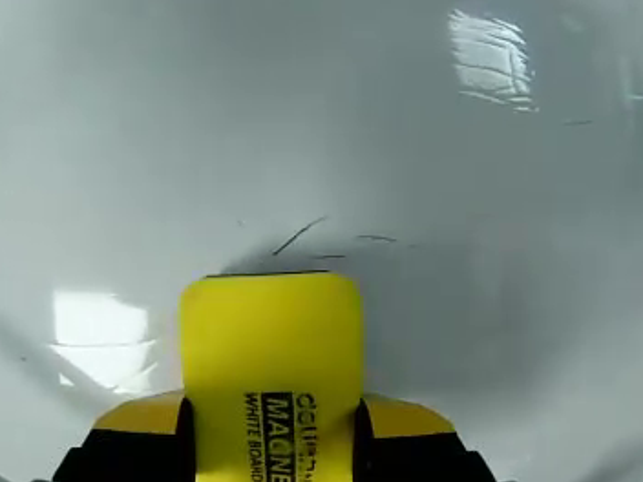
**Question:** Give me the range from the camera to the point at column 238, row 261. (in cm) Just the number.
**Answer:** 13.3

**Question:** The point at column 39, row 126 or the point at column 176, row 406: which one is nearer the camera?
**Answer:** point at column 176, row 406

**Question:** distance from camera to the point at column 273, row 44? (in cm) Just the number.
**Answer:** 13.9

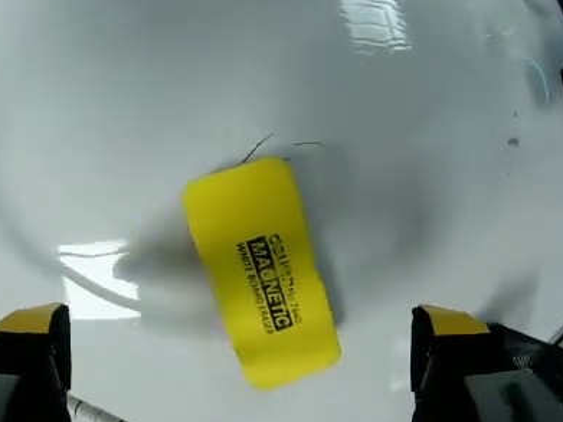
**Question:** Give me the range from the camera to the point at column 113, row 126. (in cm) Just the number.
**Answer:** 13.8

**Question:** The point at column 259, row 92 or the point at column 248, row 186: which one is nearer the camera?
**Answer:** point at column 248, row 186

**Question:** distance from camera to the point at column 26, row 141? (in cm) Just the number.
**Answer:** 12.6

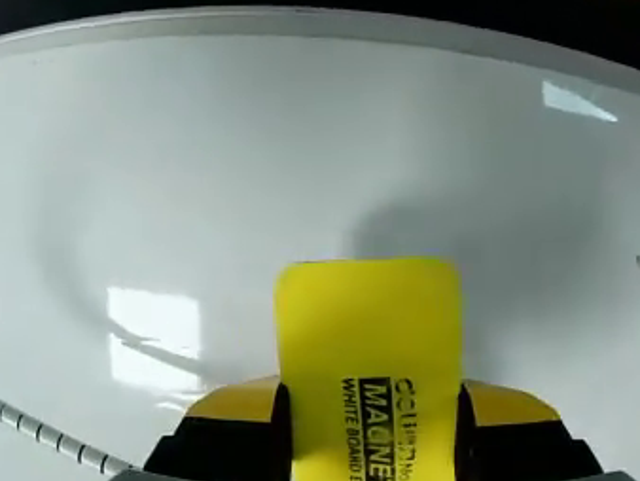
**Question:** Give me the range from the camera to the point at column 336, row 408. (in cm) Just the number.
**Answer:** 9.7

**Question:** distance from camera to the point at column 618, row 413? (in cm) Just the number.
**Answer:** 16.5

